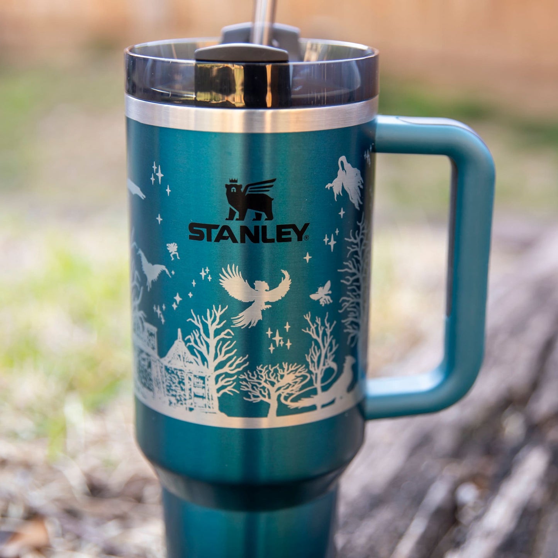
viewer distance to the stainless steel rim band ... 16.9 inches
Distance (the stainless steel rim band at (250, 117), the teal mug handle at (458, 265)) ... 4.6 inches
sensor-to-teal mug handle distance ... 19.1 inches
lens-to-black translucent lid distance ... 16.9 inches
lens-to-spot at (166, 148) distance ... 17.5 inches
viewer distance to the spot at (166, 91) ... 17.3 inches
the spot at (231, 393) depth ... 18.1 inches
